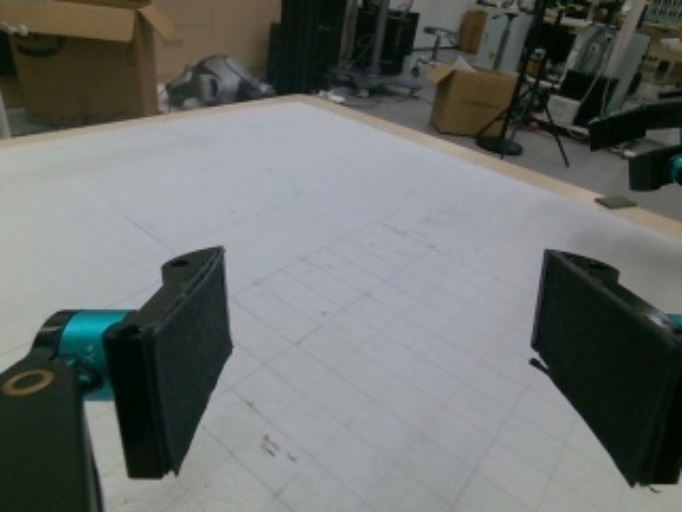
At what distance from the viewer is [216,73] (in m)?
2.396

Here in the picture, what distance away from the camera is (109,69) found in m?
2.013

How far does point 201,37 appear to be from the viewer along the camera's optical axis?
271.1cm

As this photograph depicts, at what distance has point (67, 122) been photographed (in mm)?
2109

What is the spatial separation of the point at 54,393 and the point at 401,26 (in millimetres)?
4268

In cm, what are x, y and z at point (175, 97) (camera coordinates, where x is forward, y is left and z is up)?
(238.1, 85.6, 82.3)

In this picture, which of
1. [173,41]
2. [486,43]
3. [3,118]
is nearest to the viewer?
[3,118]

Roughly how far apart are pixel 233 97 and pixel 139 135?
215.2 centimetres

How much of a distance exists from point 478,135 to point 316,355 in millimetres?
2775

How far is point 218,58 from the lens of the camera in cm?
241.7

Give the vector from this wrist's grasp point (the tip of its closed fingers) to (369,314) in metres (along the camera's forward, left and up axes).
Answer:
(0.136, -0.007, -0.024)

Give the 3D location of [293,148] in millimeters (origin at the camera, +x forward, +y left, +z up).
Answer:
(448, 46, 104)

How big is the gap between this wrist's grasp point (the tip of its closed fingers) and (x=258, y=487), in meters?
0.094

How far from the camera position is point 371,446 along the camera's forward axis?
0.593 ft

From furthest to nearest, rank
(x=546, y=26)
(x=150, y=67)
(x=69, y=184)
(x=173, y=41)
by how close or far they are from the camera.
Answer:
(x=546, y=26) > (x=173, y=41) > (x=150, y=67) > (x=69, y=184)

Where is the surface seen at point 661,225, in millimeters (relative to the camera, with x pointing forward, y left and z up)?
(450, -313, 30)

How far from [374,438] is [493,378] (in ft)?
0.236

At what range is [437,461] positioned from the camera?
0.179 meters

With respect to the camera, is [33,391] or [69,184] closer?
[33,391]

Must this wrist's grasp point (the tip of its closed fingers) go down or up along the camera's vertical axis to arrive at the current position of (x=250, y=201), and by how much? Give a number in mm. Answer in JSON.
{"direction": "up", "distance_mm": 48}

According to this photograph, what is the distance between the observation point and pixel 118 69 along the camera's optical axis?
2021 millimetres

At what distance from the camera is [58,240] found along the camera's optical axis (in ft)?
0.880

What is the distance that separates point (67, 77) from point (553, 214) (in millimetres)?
2242

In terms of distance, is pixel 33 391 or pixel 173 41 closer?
pixel 33 391

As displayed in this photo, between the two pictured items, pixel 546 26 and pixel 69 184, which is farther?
pixel 546 26

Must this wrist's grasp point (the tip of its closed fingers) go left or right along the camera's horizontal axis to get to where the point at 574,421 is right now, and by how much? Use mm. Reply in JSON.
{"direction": "right", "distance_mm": 95}

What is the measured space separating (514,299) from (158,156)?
0.301 m
